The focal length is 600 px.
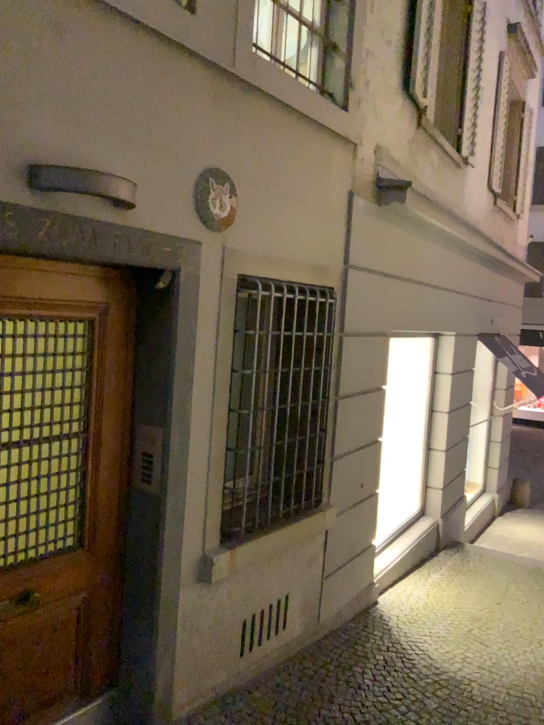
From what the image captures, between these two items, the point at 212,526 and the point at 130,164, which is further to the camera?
the point at 212,526

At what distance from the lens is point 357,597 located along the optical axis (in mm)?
4480

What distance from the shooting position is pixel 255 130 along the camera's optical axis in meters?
2.99

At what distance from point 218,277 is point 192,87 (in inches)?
32.9

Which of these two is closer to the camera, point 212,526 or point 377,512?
point 212,526

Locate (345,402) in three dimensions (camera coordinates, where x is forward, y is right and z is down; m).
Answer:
(4.09, 0.51, 0.32)

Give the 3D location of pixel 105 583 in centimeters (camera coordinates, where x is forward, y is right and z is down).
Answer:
(279, -77, 106)

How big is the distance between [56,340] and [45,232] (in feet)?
1.65

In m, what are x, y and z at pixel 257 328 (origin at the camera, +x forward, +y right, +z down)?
(3.08, -0.07, -0.13)

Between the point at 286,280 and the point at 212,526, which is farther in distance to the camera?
the point at 286,280

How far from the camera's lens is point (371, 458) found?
4.51m

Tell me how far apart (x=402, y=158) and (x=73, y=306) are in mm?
2926

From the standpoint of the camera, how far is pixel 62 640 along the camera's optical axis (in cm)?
262

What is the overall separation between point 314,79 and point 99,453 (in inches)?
98.3

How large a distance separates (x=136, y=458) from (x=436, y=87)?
12.6ft

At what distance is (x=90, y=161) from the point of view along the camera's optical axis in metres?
2.23

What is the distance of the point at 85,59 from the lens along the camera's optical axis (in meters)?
2.17

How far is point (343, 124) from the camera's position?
3.58 metres

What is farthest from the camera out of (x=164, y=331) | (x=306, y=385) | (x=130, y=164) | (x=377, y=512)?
(x=377, y=512)

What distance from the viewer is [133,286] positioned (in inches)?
106

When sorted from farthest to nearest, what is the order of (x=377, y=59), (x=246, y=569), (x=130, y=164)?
(x=377, y=59) > (x=246, y=569) > (x=130, y=164)

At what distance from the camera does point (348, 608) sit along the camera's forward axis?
4363 mm

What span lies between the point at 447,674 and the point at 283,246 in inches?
109
